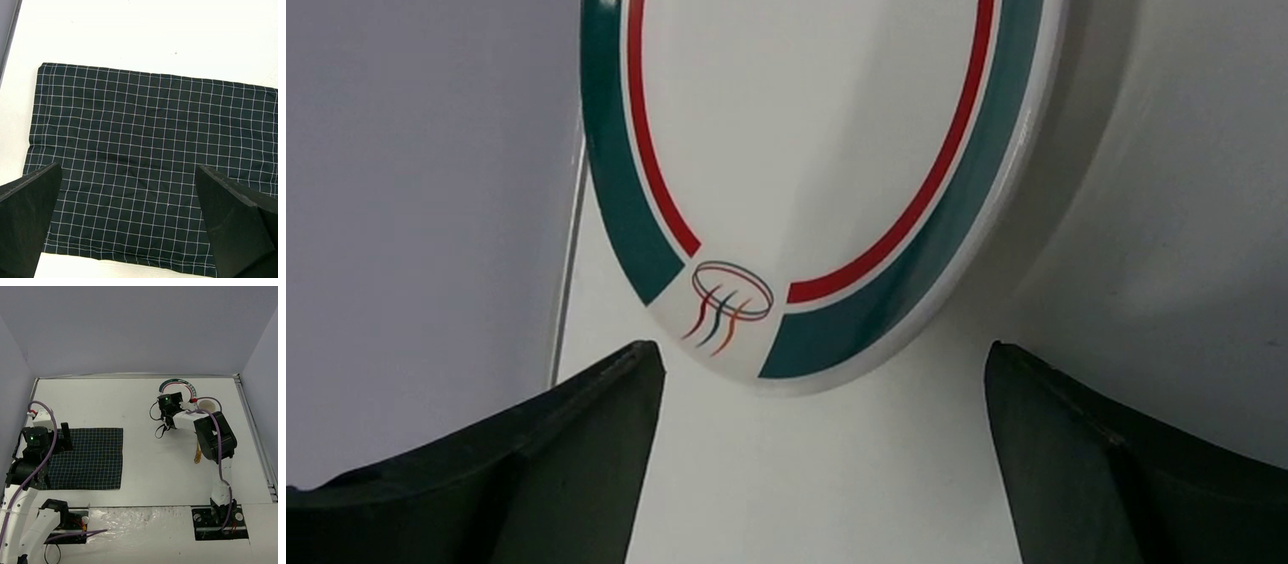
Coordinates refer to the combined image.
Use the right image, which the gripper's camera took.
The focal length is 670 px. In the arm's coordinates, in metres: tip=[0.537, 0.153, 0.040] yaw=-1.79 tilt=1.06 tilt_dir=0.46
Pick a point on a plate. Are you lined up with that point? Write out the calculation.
Plate: at (812, 81)
Going straight down, the gripper lands at: (865, 349)
Gap right in the image ≈ -0.044 m
Gap up in the image ≈ 0.069 m
Image right, in the arm's axes = (cos(yaw), sin(yaw)) = (cos(-1.79), sin(-1.79)) = (-0.217, -0.976)
Image up, in the arm's axes = (-sin(yaw), cos(yaw)) = (0.976, -0.217)
Move = gap right × image right + gap up × image up = -0.044 × (-0.217, -0.976) + 0.069 × (0.976, -0.217) = (0.077, 0.028) m
New position = tip + move = (0.537, 0.153) + (0.077, 0.028) = (0.614, 0.181) m
Distance to move = √(0.077² + 0.028²) = 0.082 m
Lined up (within 0.02 m)? 0.082 ≥ 0.02, so no
